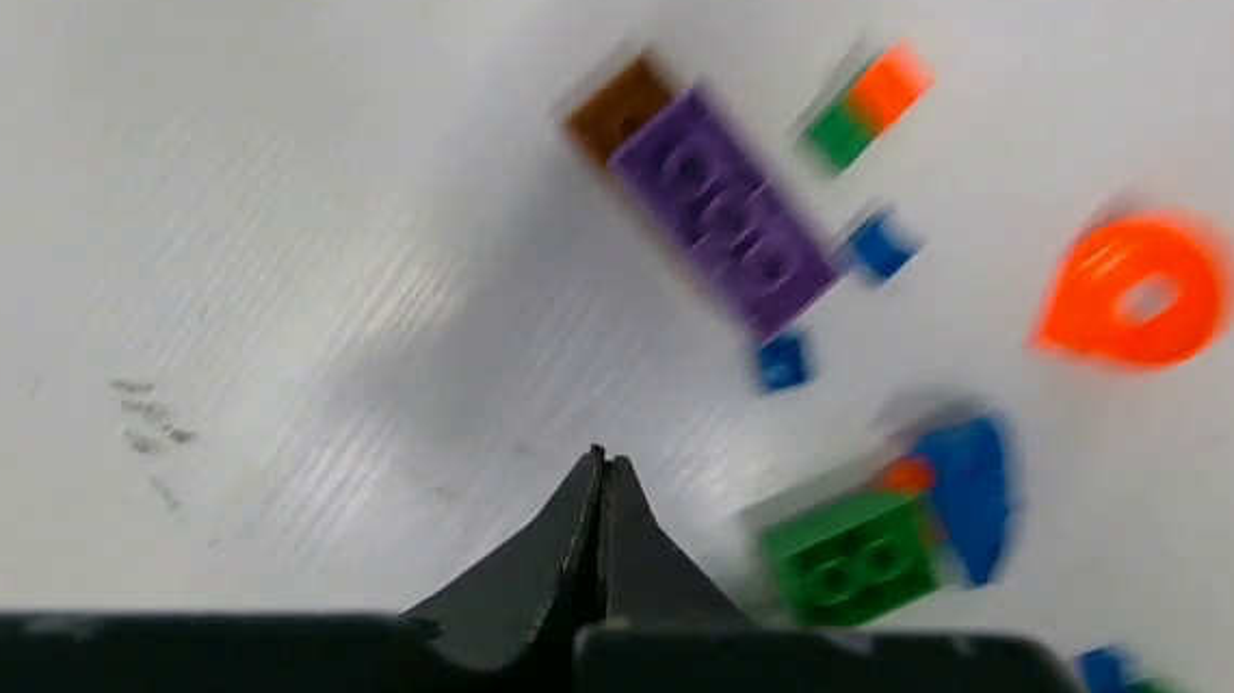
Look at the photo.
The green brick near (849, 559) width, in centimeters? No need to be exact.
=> 5 cm
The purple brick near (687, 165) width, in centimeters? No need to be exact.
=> 3 cm
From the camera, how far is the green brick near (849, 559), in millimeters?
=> 252 mm
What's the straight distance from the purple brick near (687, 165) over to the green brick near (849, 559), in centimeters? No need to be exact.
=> 12 cm
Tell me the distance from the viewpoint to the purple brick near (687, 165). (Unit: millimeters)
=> 219 mm
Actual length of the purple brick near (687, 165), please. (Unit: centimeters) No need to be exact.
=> 6 cm
